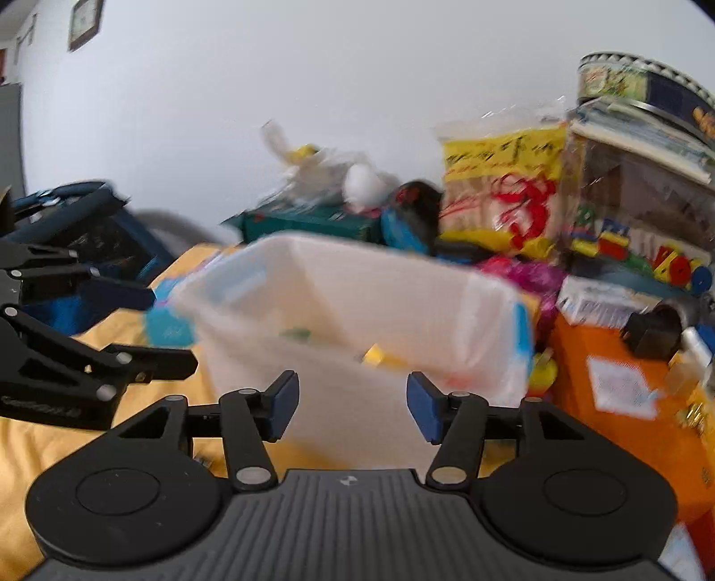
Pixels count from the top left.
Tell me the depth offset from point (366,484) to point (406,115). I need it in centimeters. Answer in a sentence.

Point (406,115) is 53.3 centimeters farther back.

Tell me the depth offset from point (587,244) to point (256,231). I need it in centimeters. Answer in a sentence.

Point (256,231) is 24.6 centimeters farther back.

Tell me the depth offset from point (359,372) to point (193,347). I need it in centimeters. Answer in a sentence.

Point (193,347) is 18.9 centimeters farther back.

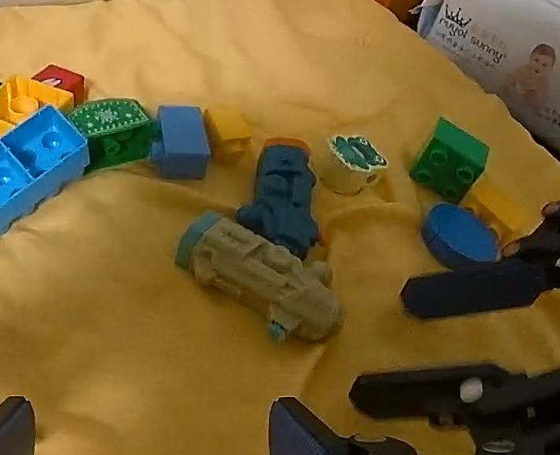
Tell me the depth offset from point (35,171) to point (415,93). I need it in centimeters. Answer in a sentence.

Point (415,93) is 14.2 centimeters farther back.

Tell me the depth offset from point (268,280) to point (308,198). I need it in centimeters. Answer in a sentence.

Point (308,198) is 3.9 centimeters farther back.

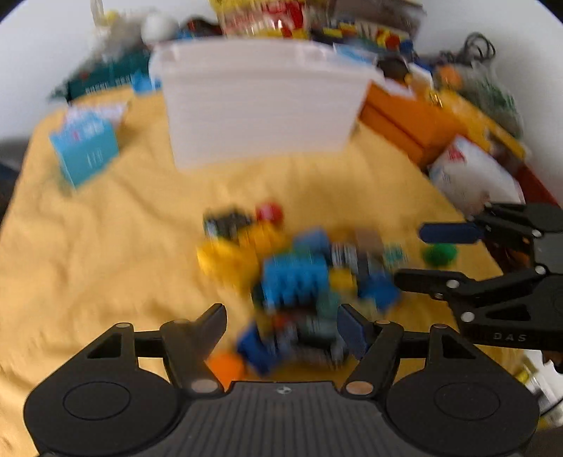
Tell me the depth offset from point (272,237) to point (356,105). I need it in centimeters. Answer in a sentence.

Point (356,105) is 5.9 centimeters farther back.

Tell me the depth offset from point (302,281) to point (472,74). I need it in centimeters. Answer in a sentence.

Point (472,74) is 12.8 centimeters farther back.

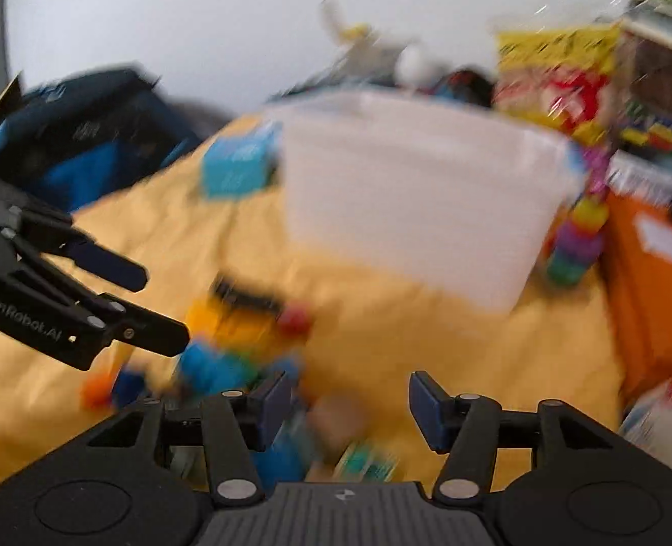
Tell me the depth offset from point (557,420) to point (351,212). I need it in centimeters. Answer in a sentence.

Point (351,212) is 24.7 centimeters farther back.

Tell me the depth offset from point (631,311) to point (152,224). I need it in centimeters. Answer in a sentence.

Point (152,224) is 12.2 centimeters farther back.

